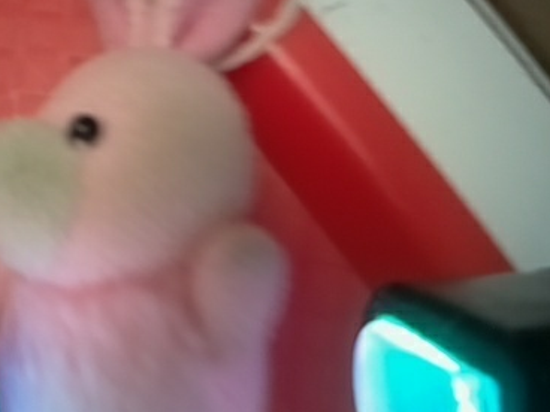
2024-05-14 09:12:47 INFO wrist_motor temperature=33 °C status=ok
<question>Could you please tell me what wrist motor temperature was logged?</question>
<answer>The logged wrist motor temperature was 33 °C.</answer>
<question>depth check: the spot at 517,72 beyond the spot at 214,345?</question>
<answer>Yes.</answer>
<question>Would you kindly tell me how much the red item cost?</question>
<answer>Can't tell from a photo.</answer>
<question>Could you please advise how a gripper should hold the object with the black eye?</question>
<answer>Gently, around its body.</answer>
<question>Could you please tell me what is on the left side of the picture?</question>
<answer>It is a pale-pink plush bunny.</answer>
